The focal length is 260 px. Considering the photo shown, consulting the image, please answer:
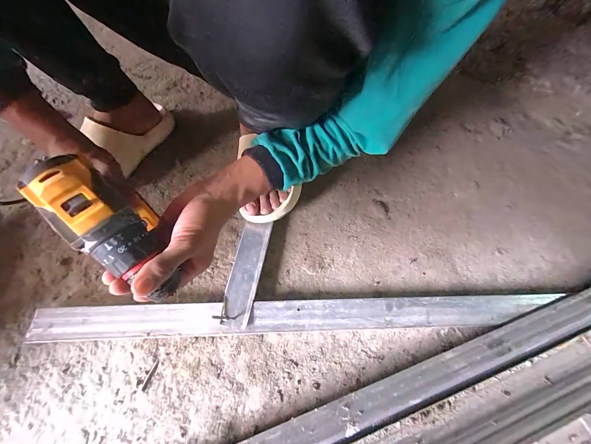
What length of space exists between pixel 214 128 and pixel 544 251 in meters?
0.72

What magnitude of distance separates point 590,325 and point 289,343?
45.7cm

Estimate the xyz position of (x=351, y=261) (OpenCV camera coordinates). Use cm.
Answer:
(10.0, 7.1, 46.6)

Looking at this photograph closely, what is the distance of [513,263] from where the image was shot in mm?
482

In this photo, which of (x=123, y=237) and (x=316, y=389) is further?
(x=316, y=389)

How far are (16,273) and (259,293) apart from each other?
39.5cm

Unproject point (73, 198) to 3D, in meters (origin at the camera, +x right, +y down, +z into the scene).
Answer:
(-0.185, -0.019, 0.215)

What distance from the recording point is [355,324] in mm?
395

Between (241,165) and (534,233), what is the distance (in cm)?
60.3

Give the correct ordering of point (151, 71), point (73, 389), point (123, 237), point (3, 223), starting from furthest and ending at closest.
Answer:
point (151, 71) > point (3, 223) > point (73, 389) > point (123, 237)

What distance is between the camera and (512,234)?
0.53 metres

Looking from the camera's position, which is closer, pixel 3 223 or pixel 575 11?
pixel 3 223

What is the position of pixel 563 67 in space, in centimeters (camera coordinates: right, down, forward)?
(71.9, -41.4, 69.6)

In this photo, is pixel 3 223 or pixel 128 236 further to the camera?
pixel 3 223

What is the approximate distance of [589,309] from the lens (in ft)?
1.31

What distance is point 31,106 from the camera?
0.27 m

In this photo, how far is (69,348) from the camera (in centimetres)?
37.8

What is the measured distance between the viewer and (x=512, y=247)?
1.654ft

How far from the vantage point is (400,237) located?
49.2 centimetres

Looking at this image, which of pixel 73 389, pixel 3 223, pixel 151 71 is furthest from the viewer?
pixel 151 71

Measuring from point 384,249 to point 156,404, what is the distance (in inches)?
16.81

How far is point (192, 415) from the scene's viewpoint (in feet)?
1.15

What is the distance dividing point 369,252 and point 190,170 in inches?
15.36
